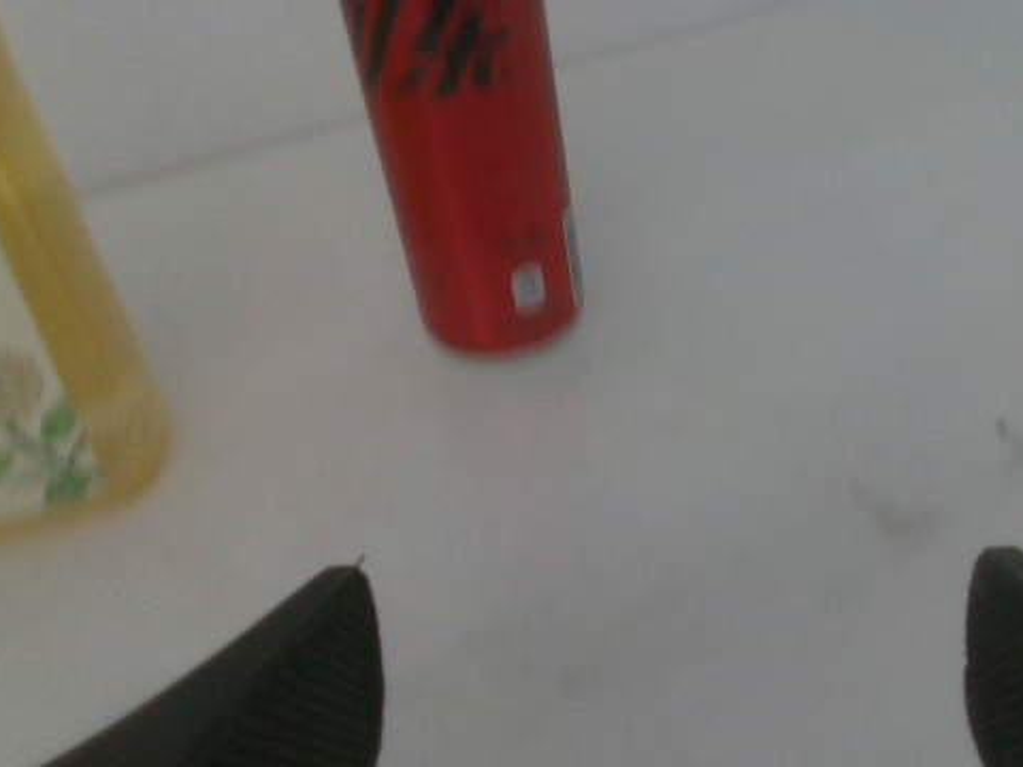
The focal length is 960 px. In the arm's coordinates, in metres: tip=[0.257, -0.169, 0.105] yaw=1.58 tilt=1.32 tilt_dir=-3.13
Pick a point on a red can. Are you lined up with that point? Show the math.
Red can: pixel (467, 173)
Where the gripper would land if lowered vertically: below the image
Error right in the image ≈ -0.049 m
Error up in the image ≈ 0.174 m
Image right, in the arm's axes = (cos(yaw), sin(yaw)) = (cos(1.58), sin(1.58)) = (-0.009, 1.000)
Image up, in the arm's axes = (-sin(yaw), cos(yaw)) = (-1.000, -0.009)
Move = error right · image right + error up · image up = -0.049 · (-0.009, 1.000) + 0.174 · (-1.000, -0.009) = (-0.174, -0.051) m
New position = tip + move = (0.257, -0.169) + (-0.174, -0.051) = (0.083, -0.220) m
Distance to move = √((-0.174)² + (-0.051)²) = 0.181 m
Lined up (within 0.02 m)? 0.181 ≥ 0.02, so no
